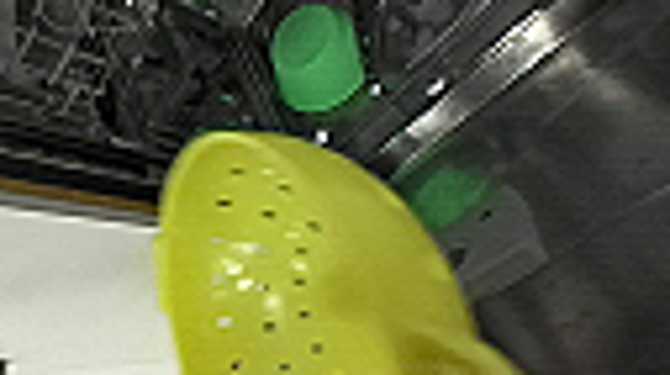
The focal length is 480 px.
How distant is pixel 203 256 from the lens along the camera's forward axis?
22.2 cm

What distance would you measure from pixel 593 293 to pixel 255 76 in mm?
802

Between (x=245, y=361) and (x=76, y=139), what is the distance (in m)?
0.46

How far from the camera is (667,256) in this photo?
27.9cm

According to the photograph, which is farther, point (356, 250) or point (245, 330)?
point (245, 330)

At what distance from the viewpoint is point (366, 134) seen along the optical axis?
2.603 feet

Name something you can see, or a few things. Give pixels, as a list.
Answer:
- rack (44, 66)

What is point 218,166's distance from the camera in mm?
205

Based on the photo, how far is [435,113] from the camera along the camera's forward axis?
1.888ft

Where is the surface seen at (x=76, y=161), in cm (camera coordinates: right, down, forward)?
(-31.2, -3.2, 55.3)

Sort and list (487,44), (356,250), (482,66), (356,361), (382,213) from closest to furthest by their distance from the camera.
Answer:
(356,250) < (382,213) < (356,361) < (482,66) < (487,44)

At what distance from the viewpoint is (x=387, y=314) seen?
0.424 ft

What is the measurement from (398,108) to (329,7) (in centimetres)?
27.1

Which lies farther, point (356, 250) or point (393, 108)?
point (393, 108)

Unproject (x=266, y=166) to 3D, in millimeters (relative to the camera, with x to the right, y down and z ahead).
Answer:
(-30, -9, 207)

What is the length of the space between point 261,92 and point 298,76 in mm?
151

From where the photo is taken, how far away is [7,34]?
49.3cm

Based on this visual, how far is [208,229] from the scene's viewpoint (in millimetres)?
220
